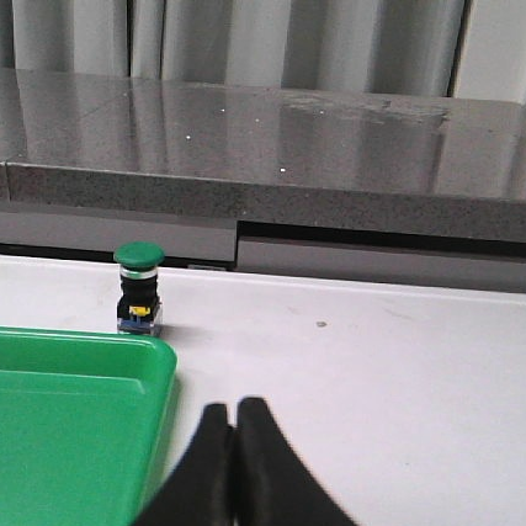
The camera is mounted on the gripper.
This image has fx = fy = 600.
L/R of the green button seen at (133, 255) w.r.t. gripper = Left.
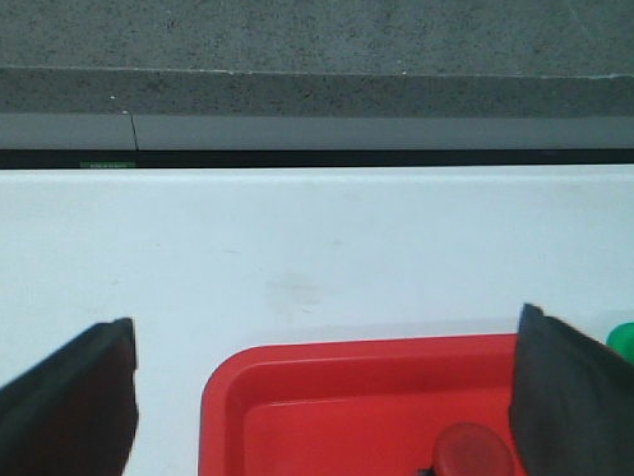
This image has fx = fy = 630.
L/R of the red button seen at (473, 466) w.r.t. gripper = Right.
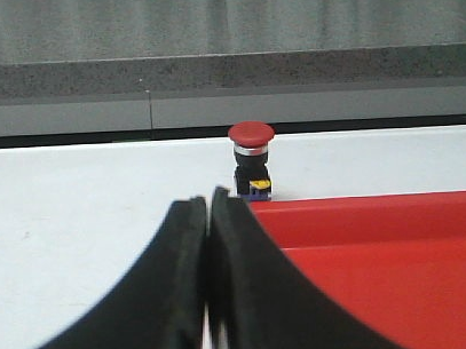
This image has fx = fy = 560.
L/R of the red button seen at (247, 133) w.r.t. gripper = Right.
